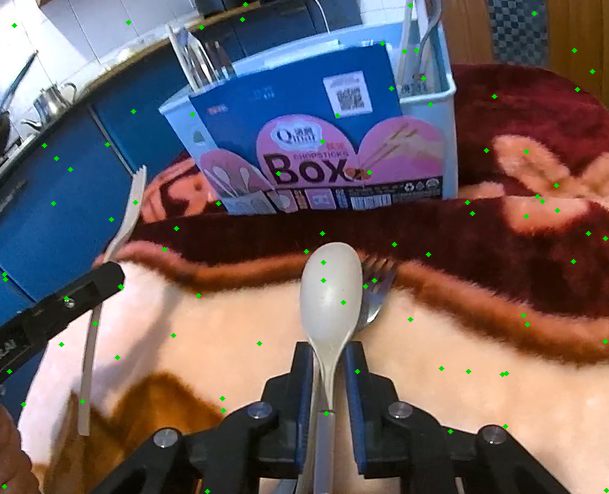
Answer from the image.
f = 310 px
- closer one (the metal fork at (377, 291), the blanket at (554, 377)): the blanket
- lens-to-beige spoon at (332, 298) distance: 128 mm
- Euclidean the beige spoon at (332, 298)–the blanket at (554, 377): 103 mm
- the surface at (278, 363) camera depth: 142 mm
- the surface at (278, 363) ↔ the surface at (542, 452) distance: 126 mm
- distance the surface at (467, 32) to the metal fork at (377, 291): 1366 mm
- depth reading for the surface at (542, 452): 71 mm
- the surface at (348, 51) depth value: 125 mm
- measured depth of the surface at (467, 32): 930 mm
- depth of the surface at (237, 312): 174 mm
